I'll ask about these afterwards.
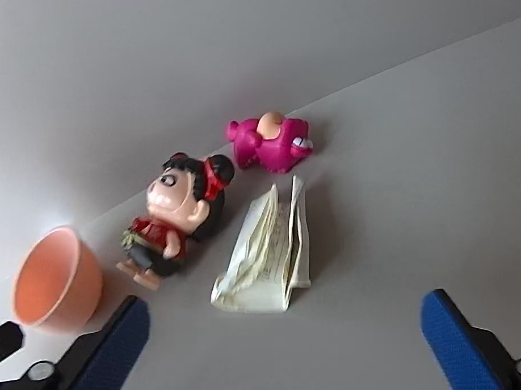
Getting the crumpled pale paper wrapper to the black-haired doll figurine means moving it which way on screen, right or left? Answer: left
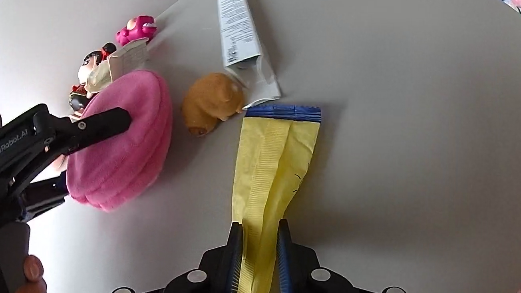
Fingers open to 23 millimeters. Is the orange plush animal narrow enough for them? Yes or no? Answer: No
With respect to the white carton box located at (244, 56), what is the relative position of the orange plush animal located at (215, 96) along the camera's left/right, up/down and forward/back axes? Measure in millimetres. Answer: 18 left, 31 down and 6 back
